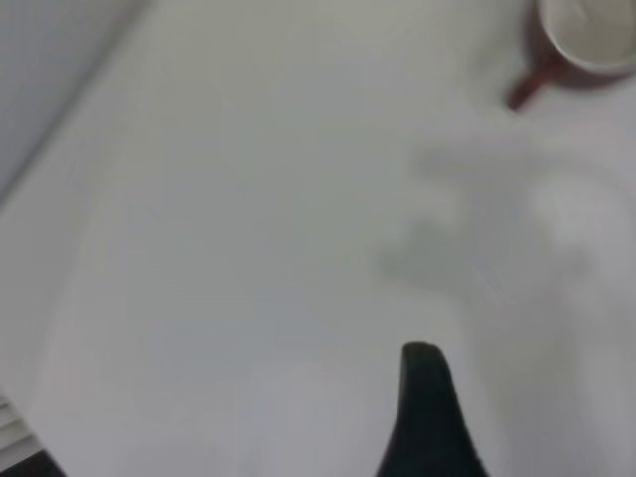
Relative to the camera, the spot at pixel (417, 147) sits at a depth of 512 mm.
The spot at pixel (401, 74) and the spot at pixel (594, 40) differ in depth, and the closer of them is the spot at pixel (594, 40).
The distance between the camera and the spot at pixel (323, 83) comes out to 524 mm.
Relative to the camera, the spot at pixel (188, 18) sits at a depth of 547 mm.
